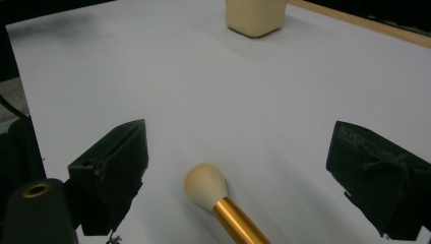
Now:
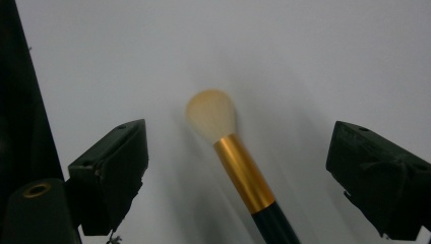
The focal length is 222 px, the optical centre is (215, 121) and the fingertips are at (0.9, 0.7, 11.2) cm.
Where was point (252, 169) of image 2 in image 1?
[249, 223]
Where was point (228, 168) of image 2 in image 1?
[227, 227]
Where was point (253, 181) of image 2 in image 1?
[252, 235]
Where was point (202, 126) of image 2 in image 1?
[199, 194]
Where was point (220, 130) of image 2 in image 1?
[215, 195]
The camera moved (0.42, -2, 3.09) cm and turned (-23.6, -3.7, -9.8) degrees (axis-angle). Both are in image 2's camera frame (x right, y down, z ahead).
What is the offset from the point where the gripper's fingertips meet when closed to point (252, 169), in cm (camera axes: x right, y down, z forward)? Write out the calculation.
Match in image 1: (249, 223)
Lens distortion: small
With the camera's turn undone = (249, 223) rotated by (23.6, 3.7, 9.8) degrees = (251, 131)
Parallax in y = 131 - 169 = -38 px
Pixels from centre = 131 - 121 = 10 px
Depth = (focal length × move down - pixels from centre × move ahead) / parallax = (222 × (-2) - 10 × 3.09) / (-38) = (-444 - 30.9) / (-38) = -474.9 / (-38) = 12.5 cm
Right of the camera = (x - centre x) × depth / focal length = (252 - 215) × 12.5 / 222 = 2.1 cm
Down from the camera = (y - centre y) × depth / focal length = (169 - 121) × 12.5 / 222 = 2.7 cm
From the fingertips = (right, down, depth) - fingertips = (2.1, 2.7, 12.5) - (0.9, 0.7, 11.2) = (1.2, 2.0, 1.3) cm
Would closing now pinch that exact spot? no
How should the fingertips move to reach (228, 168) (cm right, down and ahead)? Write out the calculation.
Match in image 1: (227, 227)
Lens distortion: small
With the camera's turn undone = (227, 227) rotated by (23.6, 3.7, 9.8) degrees = (231, 131)
Parallax in y = 131 - 168 = -37 px
Pixels from centre = 131 - 121 = 10 px
Depth = (focal length × move down - pixels from centre × move ahead) / parallax = (222 × (-2) - 10 × 3.09) / (-37) = (-444 - 30.9) / (-37) = -474.9 / (-37) = 12.8 cm
Right of the camera = (x - centre x) × depth / focal length = (228 - 215) × 12.8 / 222 = 0.7 cm
Down from the camera = (y - centre y) × depth / focal length = (168 - 121) × 12.8 / 222 = 2.7 cm
From the fingertips = (right, down, depth) - fingertips = (0.7, 2.7, 12.8) - (0.9, 0.7, 11.2) = (-0.2, 2.0, 1.6) cm
Would closing now pinch that exact spot? no
